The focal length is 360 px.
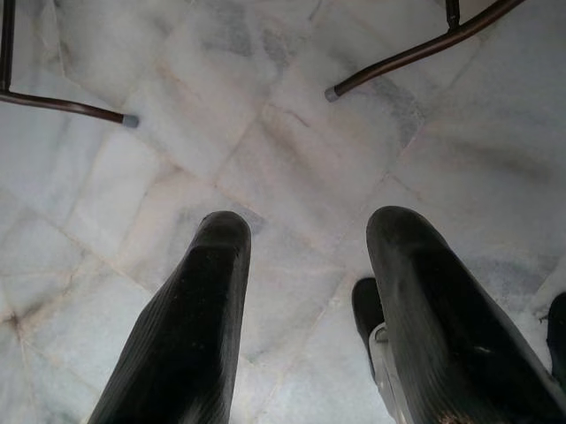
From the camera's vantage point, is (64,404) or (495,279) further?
(64,404)

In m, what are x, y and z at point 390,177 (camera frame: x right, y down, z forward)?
(0.193, -0.060, 0.663)

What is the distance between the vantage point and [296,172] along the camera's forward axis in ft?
2.282

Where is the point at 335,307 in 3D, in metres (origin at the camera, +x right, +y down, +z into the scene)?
(0.093, 0.176, 0.660)

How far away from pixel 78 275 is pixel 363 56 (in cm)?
73.1

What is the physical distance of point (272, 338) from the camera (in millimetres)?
675

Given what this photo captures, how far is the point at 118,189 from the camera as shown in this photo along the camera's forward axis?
2.505 feet

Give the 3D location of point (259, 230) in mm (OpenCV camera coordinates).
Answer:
(-47, 38, 698)

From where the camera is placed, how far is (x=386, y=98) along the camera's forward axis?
0.678 metres

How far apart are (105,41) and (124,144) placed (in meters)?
0.260

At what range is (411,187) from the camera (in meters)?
0.654

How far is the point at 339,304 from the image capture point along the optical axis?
659mm

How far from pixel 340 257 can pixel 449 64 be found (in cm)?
40.6

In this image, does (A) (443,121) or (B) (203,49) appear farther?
(B) (203,49)

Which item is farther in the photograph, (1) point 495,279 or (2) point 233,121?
(2) point 233,121

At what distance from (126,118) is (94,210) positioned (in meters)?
0.207

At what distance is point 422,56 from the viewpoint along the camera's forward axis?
55.4 centimetres

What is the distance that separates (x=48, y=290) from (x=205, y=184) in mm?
414

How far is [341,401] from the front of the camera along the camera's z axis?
644 millimetres

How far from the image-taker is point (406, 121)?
2.189 feet

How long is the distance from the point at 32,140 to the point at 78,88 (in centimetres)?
15.7
